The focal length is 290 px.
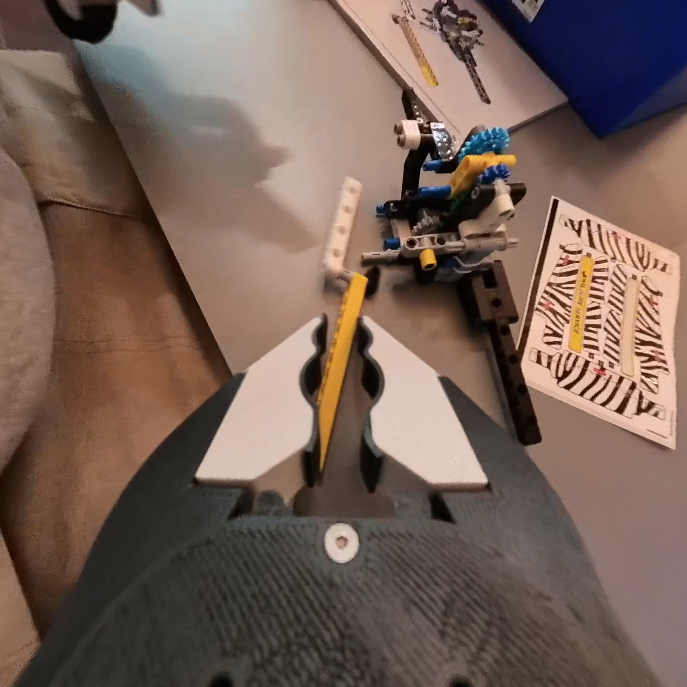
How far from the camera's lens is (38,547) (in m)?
0.11

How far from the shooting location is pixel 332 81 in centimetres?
20.5

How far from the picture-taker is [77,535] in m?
0.12

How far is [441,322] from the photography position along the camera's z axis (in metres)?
0.17

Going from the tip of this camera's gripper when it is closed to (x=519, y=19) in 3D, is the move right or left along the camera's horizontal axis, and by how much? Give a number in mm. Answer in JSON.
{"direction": "right", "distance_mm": 149}

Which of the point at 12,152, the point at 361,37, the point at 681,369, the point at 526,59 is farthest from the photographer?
the point at 526,59

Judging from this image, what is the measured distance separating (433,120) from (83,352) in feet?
0.86

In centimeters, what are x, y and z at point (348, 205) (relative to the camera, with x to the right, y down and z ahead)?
(0.3, -8.4, 17.5)

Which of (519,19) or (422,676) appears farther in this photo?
(519,19)

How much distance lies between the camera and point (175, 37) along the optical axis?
0.19 meters

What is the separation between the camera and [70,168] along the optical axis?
0.517ft

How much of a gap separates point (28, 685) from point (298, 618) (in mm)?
37

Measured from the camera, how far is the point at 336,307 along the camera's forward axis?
0.16 meters

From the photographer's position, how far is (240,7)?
0.687 ft

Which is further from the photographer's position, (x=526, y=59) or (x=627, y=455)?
(x=526, y=59)

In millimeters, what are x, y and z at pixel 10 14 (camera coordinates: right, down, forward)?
(-205, -203, 177)

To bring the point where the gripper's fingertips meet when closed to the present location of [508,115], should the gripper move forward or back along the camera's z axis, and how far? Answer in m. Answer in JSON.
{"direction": "forward", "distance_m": 0.068}

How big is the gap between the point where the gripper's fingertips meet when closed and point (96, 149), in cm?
17.1

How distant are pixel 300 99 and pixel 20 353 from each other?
213 mm

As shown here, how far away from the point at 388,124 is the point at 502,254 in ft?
0.40

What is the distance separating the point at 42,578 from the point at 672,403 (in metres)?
0.33

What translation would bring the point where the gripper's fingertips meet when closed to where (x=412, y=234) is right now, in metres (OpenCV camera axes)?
(0.040, -0.049, 0.014)

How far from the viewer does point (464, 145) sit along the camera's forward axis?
147 millimetres

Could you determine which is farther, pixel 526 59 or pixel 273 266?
pixel 526 59

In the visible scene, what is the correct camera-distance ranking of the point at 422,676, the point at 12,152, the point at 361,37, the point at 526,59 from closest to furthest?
1. the point at 422,676
2. the point at 12,152
3. the point at 361,37
4. the point at 526,59

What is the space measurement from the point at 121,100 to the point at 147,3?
0.278 feet

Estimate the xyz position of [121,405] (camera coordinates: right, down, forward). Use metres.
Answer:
(-0.101, 0.028, 0.131)
